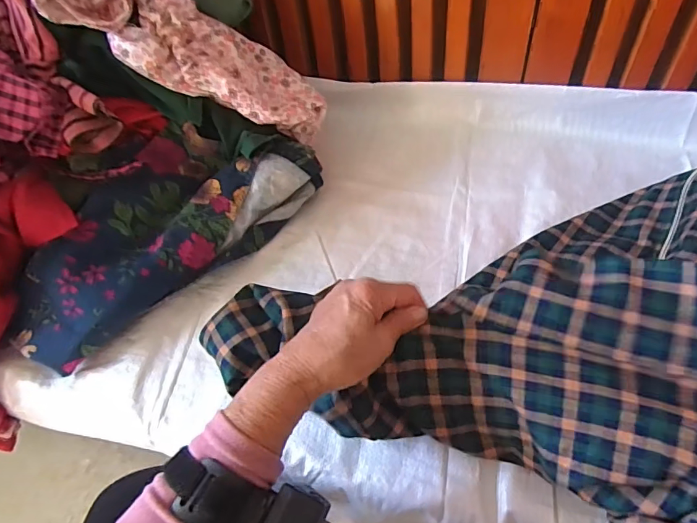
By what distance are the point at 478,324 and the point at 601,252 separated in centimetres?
18.2

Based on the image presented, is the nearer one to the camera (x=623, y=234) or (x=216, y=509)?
(x=216, y=509)

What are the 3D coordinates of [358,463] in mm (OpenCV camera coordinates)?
(10, 180, 409)

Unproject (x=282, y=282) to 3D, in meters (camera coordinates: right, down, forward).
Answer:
(-0.072, 0.024, 0.521)

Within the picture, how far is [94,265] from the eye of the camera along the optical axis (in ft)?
1.62

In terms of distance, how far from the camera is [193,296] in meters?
0.53

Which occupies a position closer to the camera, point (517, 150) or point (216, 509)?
point (216, 509)

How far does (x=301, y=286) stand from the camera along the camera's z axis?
0.52 metres

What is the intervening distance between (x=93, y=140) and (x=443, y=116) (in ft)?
1.39

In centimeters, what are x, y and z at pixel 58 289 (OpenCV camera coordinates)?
(-28.7, 2.8, 48.5)

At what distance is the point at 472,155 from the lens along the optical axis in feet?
1.93

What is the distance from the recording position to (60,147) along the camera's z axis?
20.24 inches

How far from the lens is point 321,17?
596mm

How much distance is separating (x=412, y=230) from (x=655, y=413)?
0.32 m

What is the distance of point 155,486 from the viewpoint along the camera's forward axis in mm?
300

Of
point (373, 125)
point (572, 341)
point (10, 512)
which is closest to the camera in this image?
point (572, 341)

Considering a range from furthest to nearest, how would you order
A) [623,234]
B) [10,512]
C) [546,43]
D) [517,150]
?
[10,512], [517,150], [546,43], [623,234]

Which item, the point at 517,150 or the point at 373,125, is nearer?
the point at 517,150

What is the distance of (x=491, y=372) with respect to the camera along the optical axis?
0.34m

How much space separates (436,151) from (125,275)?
396mm

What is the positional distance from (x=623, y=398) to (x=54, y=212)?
0.55 m

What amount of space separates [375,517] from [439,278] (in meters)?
0.24

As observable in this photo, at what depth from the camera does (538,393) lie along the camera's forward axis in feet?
1.07
